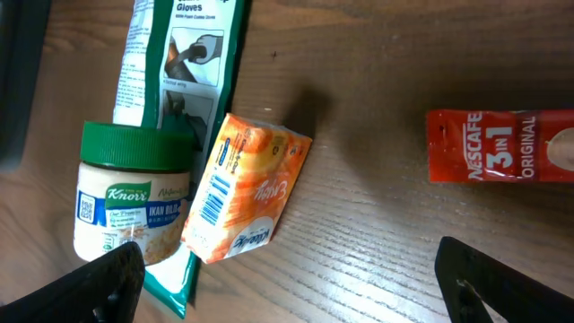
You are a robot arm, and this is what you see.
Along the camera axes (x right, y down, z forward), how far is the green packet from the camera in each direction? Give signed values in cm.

(-7.7, -7.3, 21.5)

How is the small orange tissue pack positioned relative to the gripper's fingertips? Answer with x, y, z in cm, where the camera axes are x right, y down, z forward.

(-1.1, -3.9, 4.2)

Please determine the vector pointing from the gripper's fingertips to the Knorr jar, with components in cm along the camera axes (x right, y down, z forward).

(-8.8, -0.7, 7.3)

